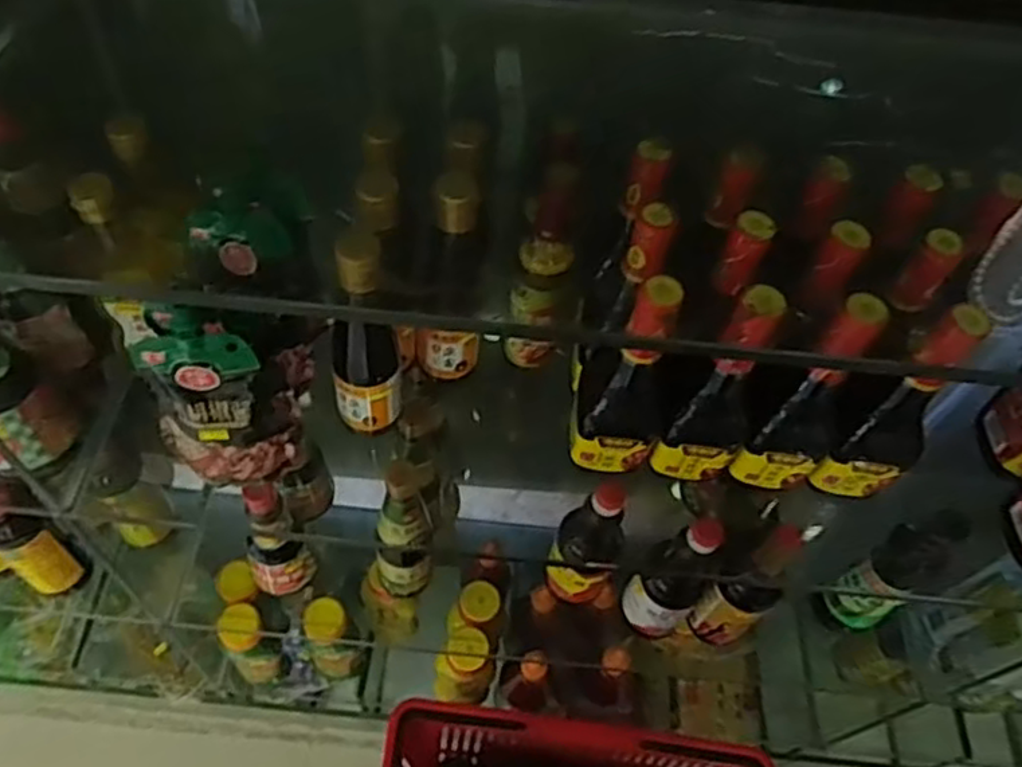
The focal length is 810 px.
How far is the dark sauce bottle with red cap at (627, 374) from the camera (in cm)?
62.8
